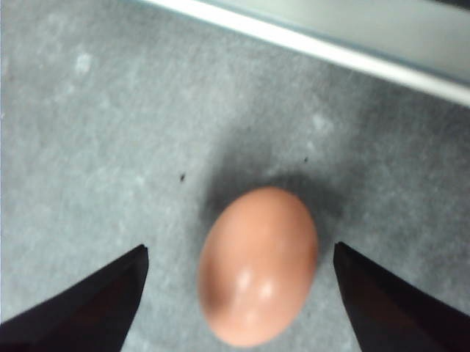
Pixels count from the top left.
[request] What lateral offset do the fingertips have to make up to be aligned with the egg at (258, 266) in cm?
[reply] 0.5 cm right
